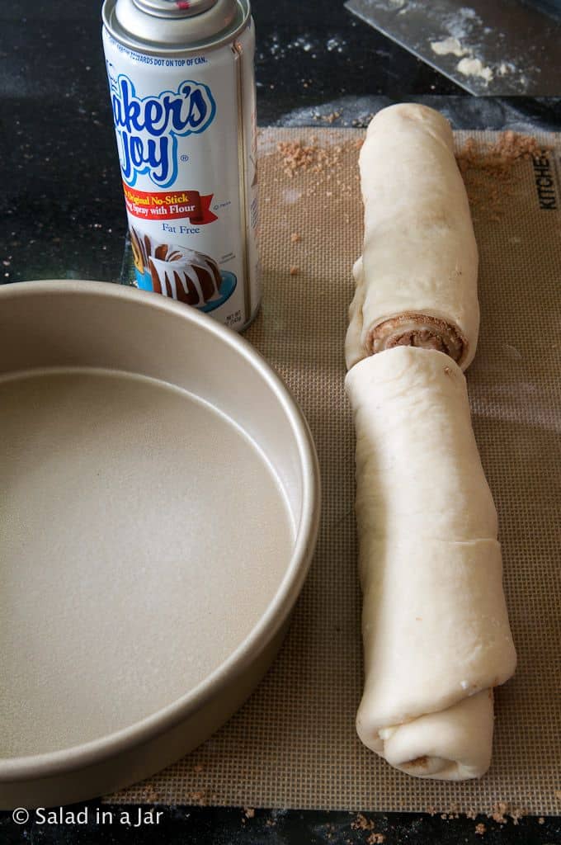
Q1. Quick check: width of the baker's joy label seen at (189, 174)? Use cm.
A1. Something like 6.1 centimetres.

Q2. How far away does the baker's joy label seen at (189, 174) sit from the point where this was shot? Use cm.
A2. It's roughly 59.6 centimetres from the lens.

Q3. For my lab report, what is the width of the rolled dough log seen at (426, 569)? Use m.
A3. Best guess: 0.058 metres.

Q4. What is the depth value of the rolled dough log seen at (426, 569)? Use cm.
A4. It's 54.6 centimetres away.

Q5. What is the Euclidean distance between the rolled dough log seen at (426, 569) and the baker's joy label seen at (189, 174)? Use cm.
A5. Roughly 21.1 centimetres.

